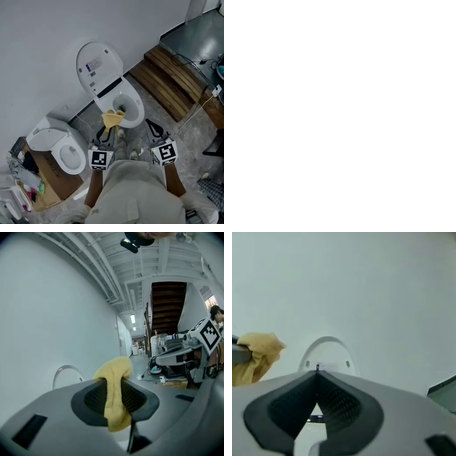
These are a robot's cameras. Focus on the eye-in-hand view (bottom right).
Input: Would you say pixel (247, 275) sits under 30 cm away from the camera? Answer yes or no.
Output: no
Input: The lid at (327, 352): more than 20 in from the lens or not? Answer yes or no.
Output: yes
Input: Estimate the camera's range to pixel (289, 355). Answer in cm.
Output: 72.8 cm
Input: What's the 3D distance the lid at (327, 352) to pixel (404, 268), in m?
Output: 0.939 m
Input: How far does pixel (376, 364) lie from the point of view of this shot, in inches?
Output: 36.1 in
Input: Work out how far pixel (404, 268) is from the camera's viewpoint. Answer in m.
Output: 0.829 m
